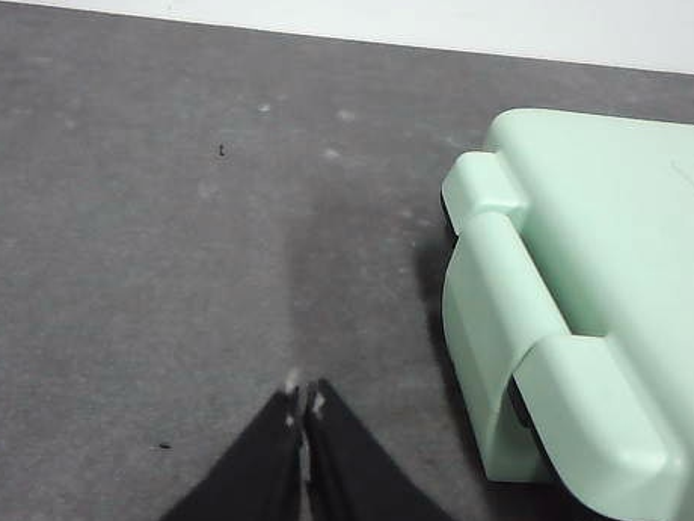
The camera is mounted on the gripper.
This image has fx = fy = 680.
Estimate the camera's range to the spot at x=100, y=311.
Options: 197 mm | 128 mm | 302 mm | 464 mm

302 mm

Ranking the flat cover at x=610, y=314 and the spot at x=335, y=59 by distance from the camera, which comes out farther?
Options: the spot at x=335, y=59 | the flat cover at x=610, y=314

the spot at x=335, y=59

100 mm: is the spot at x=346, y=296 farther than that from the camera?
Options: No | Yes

Yes

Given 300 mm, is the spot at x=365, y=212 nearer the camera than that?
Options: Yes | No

No

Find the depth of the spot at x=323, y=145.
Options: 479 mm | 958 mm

479 mm

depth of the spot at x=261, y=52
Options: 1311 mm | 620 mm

620 mm

